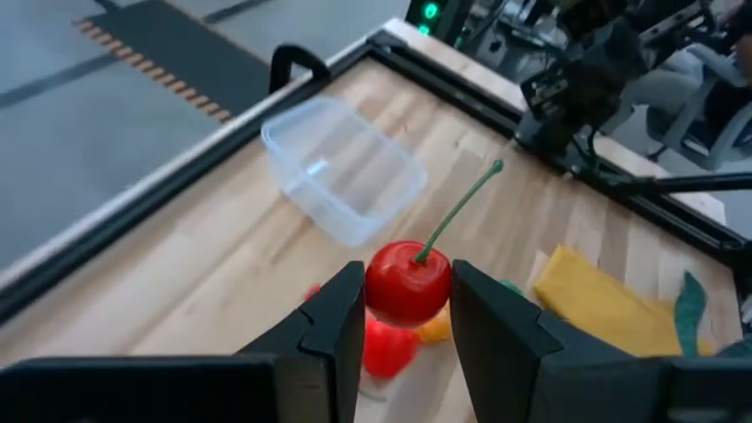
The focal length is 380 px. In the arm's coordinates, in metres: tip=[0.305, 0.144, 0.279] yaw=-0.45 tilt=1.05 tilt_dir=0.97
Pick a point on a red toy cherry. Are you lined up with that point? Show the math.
Red toy cherry: pixel (408, 282)
Going straight down, the gripper lands at: (413, 280)
Offset right in the picture: about -0.005 m
Offset up in the picture: about -0.007 m
Picture right, in the arm's axes = (cos(yaw), sin(yaw)) = (cos(-0.45), sin(-0.45)) = (0.900, -0.435)
Picture up, in the arm's axes = (-sin(yaw), cos(yaw)) = (0.435, 0.900)
Move = offset right * picture right + offset up * picture up = -0.005 * (0.900, -0.435) + (-0.007) * (0.435, 0.900) = (-0.008, -0.004) m
Target = tip + move = (0.305, 0.144) + (-0.008, -0.004) = (0.297, 0.140) m
Length of the move = sqrt((-0.008)^2 + (-0.004)^2) = 0.009 m
Lined up (within 0.02 m)? 0.009 < 0.02, so yes
